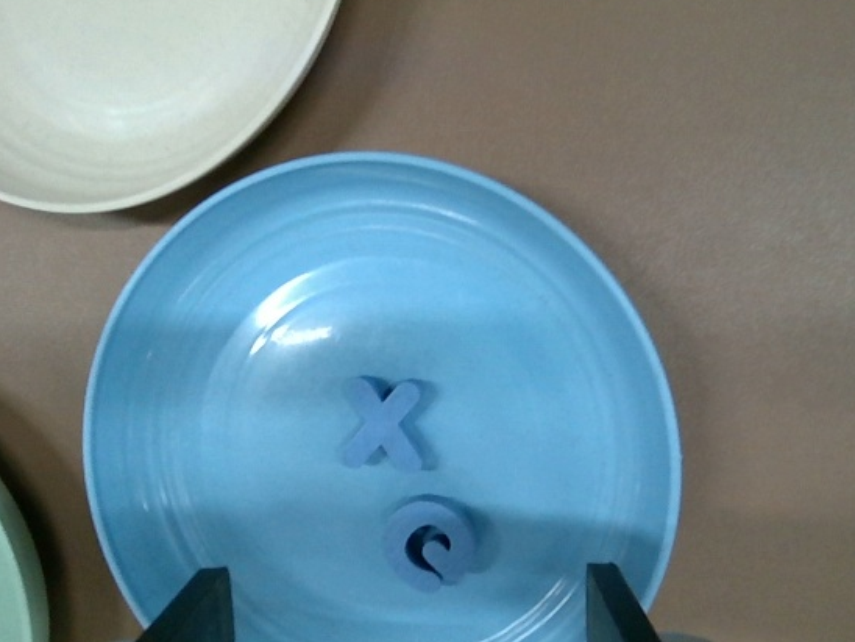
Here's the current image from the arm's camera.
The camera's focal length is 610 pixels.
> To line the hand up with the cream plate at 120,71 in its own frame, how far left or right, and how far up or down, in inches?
Left by 4.2 inches, then up by 6.1 inches.
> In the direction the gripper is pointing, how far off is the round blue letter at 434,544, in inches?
~1.6 inches.
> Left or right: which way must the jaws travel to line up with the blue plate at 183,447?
Left.
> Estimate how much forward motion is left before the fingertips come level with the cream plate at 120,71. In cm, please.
~7.1 centimetres.
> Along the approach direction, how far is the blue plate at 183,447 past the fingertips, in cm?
~5.7 centimetres.
